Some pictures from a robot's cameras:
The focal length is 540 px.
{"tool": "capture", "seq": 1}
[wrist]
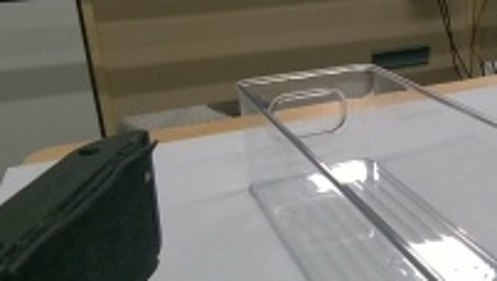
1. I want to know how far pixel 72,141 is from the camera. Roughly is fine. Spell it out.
One hundred forty-nine centimetres.
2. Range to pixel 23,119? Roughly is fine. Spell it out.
One hundred forty-five centimetres.
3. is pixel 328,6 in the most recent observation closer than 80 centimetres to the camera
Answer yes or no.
No.
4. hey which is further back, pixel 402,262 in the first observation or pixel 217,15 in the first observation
Pixel 217,15 in the first observation.
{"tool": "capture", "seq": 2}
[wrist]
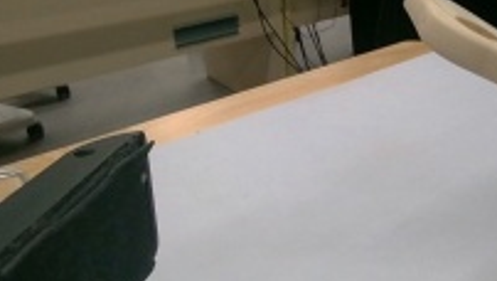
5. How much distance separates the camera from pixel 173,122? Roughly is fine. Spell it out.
Fifty-seven centimetres.
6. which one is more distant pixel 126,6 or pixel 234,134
Pixel 126,6.
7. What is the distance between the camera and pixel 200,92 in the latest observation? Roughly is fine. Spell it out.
Two hundred twenty-one centimetres.
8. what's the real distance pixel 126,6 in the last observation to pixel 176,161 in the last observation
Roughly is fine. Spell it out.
One hundred fifteen centimetres.
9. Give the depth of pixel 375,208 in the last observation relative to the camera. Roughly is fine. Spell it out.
Thirty-seven centimetres.
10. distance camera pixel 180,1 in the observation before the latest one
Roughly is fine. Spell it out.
One hundred forty-six centimetres.
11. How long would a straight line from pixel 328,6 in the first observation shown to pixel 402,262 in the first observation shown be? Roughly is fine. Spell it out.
One hundred forty-seven centimetres.
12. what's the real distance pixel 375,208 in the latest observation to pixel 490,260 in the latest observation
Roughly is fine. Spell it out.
Nine centimetres.
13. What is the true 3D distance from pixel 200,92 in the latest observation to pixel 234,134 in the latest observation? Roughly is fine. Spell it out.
One hundred seventy-four centimetres.
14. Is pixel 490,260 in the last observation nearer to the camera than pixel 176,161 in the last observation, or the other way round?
Pixel 490,260 in the last observation.
